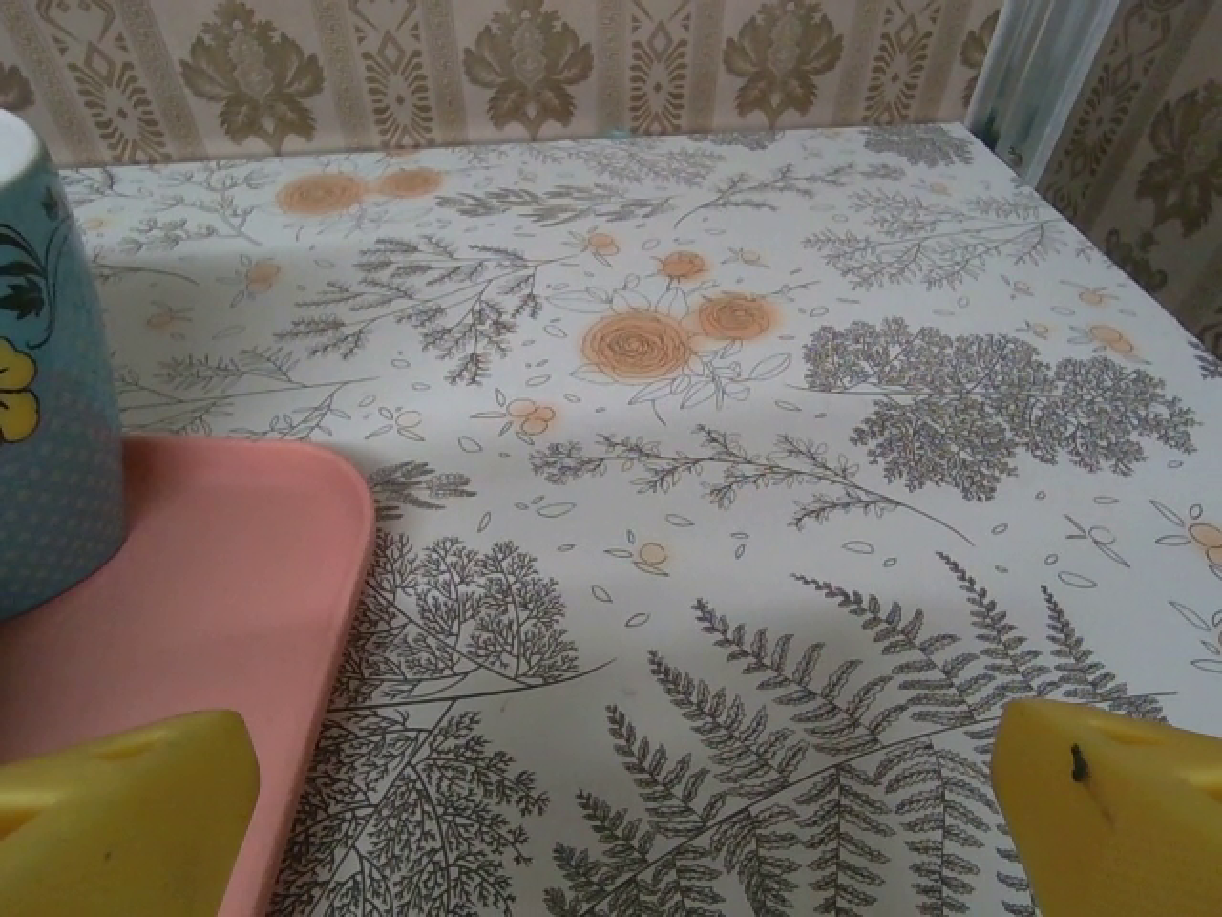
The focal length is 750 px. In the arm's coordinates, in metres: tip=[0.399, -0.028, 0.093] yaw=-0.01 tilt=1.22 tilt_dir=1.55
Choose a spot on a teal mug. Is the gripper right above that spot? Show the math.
Teal mug: at (48, 363)
Where the gripper would land: (621, 911)
Offset right in the picture ≈ -0.118 m
Offset up in the picture ≈ 0.083 m
Picture right, in the arm's axes = (cos(yaw), sin(yaw)) = (cos(-0.01), sin(-0.01)) = (1.000, -0.010)
Picture up, in the arm's axes = (-sin(yaw), cos(yaw)) = (0.010, 1.000)
Move = offset right × picture right + offset up × picture up = -0.118 × (1.000, -0.010) + 0.083 × (0.010, 1.000) = (-0.117, 0.084) m
New position = tip + move = (0.399, -0.028) + (-0.117, 0.084) = (0.282, 0.056) m
Length of the move = √((-0.117)² + 0.084²) = 0.144 m
Lined up (within 0.02 m)? 0.144 ≥ 0.02, so no
